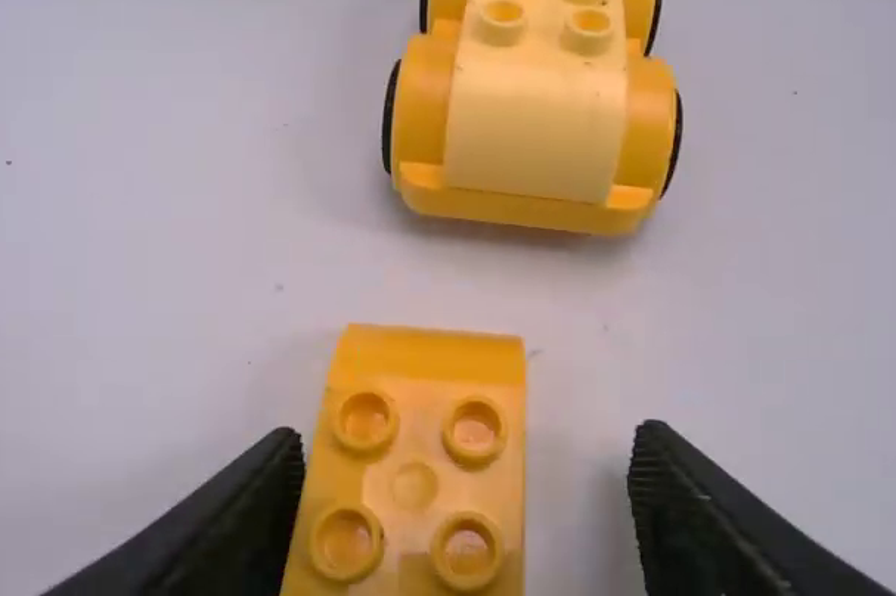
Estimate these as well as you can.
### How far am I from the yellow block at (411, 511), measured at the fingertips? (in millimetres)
19

